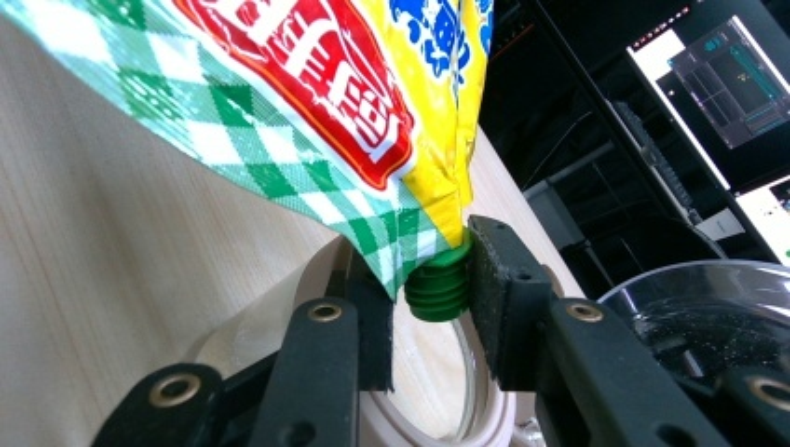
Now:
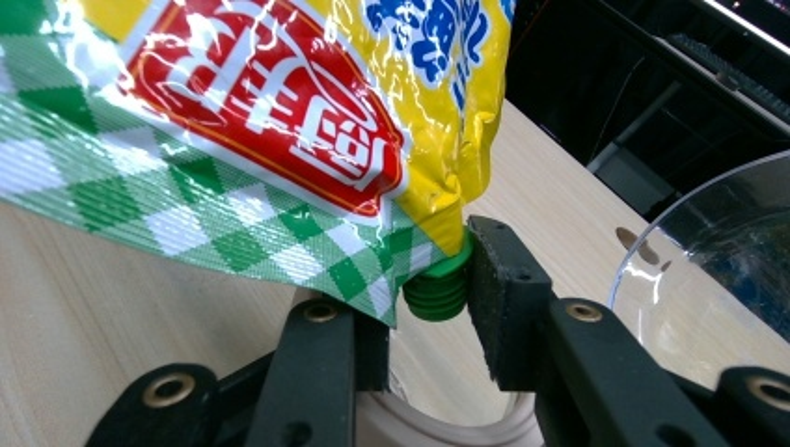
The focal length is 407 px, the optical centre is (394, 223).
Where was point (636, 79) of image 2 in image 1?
[578, 129]
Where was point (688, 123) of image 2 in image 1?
[609, 182]
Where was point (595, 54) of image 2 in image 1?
[551, 96]
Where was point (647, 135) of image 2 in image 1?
[574, 182]
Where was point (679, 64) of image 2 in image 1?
[617, 128]
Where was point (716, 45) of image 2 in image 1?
[647, 121]
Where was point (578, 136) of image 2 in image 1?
[516, 166]
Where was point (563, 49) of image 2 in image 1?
[525, 82]
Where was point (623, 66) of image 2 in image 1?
[571, 114]
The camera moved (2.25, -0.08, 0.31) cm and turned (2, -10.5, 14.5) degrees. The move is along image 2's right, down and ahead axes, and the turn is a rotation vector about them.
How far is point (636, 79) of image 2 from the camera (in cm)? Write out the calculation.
In image 1: (578, 129)
Lens distortion: small
With the camera's turn undone = (578, 129) rotated by (-2, 10.5, -14.5) degrees = (642, 78)
Disparity in x = 642 - 636 = 6 px, too small to triangulate
Estimated depth ≈ 159.1 cm
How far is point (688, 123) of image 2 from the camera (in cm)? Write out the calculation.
In image 1: (609, 182)
Lens distortion: small
With the camera's turn undone = (609, 182) rotated by (-2, 10.5, -14.5) degrees = (695, 123)
Disparity in x = 695 - 688 = 7 px, too small to triangulate
Estimated depth ≈ 147.1 cm
